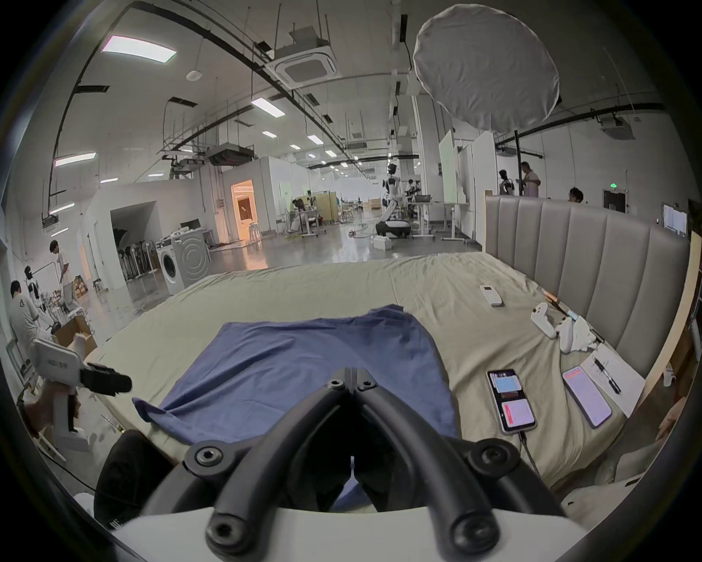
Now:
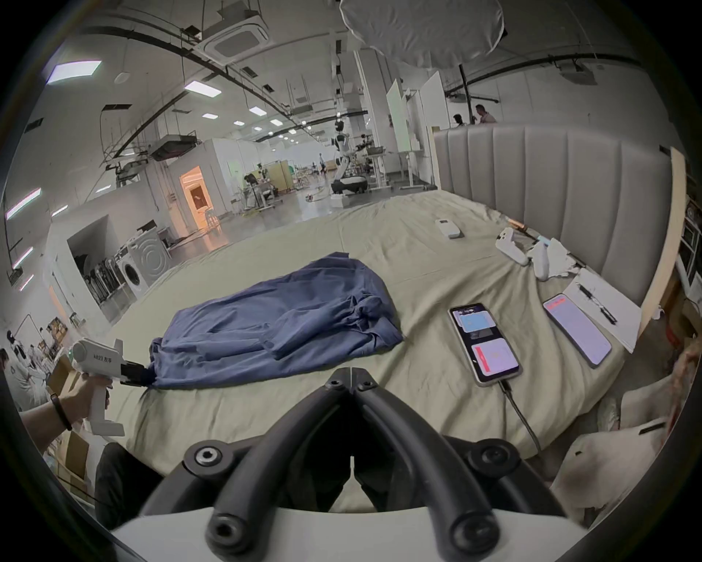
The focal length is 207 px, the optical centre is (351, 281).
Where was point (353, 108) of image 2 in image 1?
[405, 151]
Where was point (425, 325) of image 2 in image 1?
[467, 383]
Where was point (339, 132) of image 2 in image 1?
[391, 175]
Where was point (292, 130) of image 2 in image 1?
[344, 163]
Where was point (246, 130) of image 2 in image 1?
[301, 155]
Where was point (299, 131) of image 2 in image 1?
[351, 166]
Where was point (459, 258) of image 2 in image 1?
[499, 327]
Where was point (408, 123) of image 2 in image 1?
[457, 174]
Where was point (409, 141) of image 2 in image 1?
[456, 193]
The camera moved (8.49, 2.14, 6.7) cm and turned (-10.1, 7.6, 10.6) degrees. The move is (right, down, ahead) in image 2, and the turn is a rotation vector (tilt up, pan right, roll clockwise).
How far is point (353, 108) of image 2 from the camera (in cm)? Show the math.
In image 1: (405, 151)
Lens distortion: too large to triangulate
Estimated depth ≈ 580.1 cm
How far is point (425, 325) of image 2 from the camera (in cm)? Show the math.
In image 1: (467, 383)
Lens distortion: too large to triangulate
Estimated depth ≈ 32.5 cm
